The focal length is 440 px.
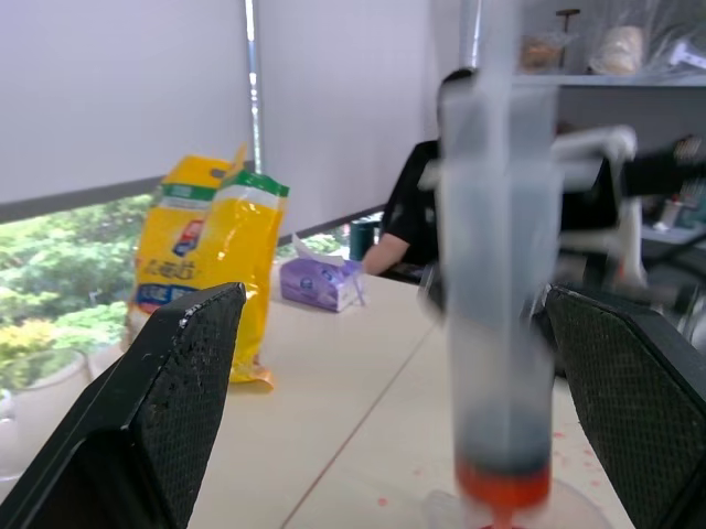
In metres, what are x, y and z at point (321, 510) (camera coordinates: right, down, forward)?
(-0.023, 0.207, 0.362)

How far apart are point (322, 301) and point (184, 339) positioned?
621 millimetres

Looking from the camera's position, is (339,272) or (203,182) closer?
(203,182)

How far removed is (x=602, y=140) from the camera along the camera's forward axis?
0.613ft

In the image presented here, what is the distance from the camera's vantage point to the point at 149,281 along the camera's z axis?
0.515 m

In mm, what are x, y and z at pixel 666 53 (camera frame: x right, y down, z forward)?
(984, -656, 1318)

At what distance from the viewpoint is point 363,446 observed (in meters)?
0.429

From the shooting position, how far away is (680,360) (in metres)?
0.063

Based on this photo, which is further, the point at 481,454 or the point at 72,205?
the point at 72,205

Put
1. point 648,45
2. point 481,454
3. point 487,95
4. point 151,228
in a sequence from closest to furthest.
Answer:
point 487,95 < point 481,454 < point 151,228 < point 648,45

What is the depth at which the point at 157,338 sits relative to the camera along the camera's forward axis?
2.74 inches

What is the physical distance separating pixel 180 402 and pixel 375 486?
366 mm

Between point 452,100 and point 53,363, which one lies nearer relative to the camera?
point 452,100

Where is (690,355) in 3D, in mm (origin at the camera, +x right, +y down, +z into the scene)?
(51, 14, 64)

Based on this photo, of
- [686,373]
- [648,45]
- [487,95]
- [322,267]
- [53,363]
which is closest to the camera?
[686,373]

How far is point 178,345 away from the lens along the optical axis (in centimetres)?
6.9

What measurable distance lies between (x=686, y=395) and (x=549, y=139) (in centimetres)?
8.9

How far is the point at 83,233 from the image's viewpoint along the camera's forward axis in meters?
0.951

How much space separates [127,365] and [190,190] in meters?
0.562

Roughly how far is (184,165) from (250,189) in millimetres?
137

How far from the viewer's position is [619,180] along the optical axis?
0.187 meters

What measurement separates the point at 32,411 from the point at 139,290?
194 millimetres

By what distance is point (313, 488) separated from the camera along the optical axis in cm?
38.2
